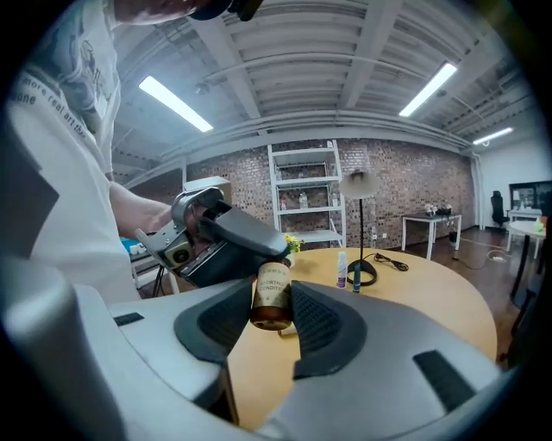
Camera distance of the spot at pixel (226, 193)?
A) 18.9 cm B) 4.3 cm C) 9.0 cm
A
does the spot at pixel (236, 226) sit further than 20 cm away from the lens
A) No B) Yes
A
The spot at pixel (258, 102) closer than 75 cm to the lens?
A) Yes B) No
B
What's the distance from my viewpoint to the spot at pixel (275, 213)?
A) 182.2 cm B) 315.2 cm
A
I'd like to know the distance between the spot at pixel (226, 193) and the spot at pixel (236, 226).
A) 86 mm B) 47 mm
A
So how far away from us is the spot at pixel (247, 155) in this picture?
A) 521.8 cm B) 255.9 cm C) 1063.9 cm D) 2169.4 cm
B
